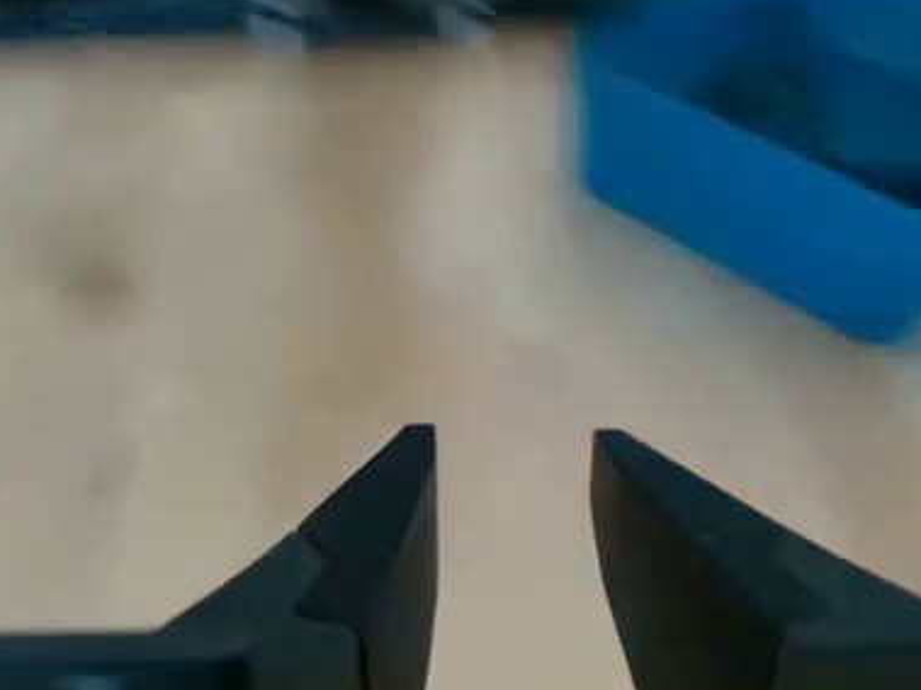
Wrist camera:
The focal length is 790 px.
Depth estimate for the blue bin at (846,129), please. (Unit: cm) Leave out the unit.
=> 41
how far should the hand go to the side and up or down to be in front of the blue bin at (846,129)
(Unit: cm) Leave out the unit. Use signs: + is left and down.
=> (-20, -1)
